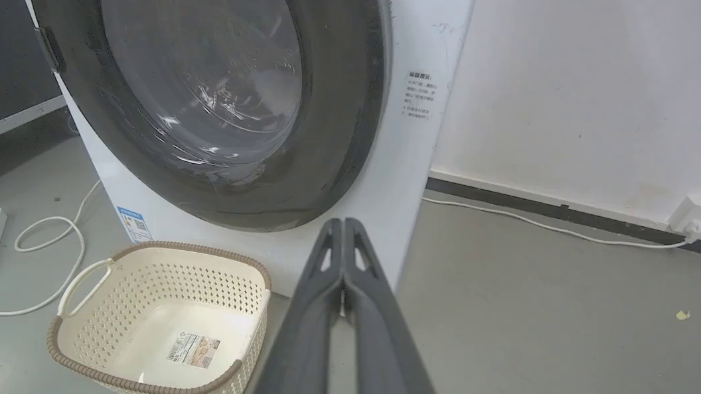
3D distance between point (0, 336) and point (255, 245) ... 537 mm
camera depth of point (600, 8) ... 664 mm
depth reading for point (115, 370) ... 519 mm
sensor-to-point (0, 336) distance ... 548 mm
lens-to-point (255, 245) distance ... 574 mm
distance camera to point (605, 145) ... 801 mm
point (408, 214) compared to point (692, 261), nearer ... point (408, 214)
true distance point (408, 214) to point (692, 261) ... 953 mm
